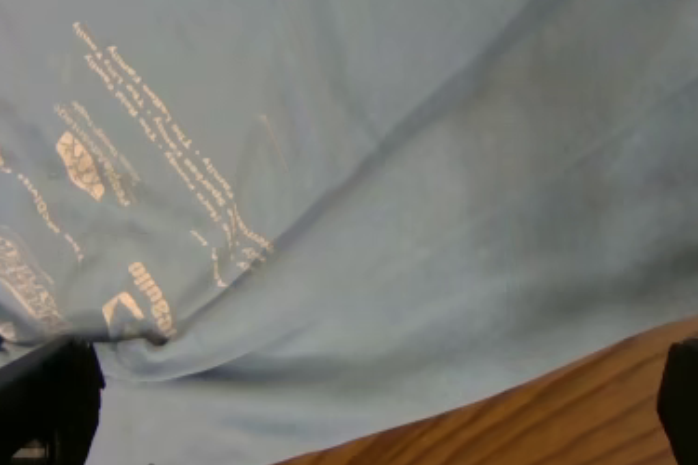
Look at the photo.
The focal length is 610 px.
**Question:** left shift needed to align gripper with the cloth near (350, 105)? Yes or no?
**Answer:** Yes.

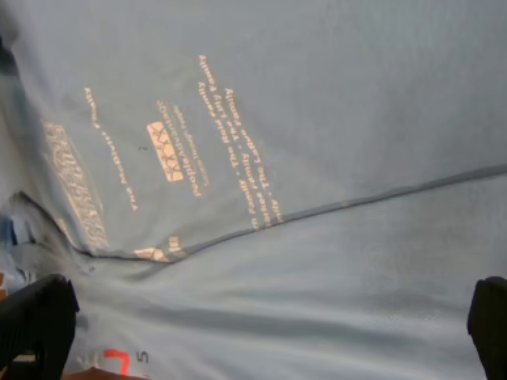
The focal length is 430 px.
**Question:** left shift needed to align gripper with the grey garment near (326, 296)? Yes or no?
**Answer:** No.

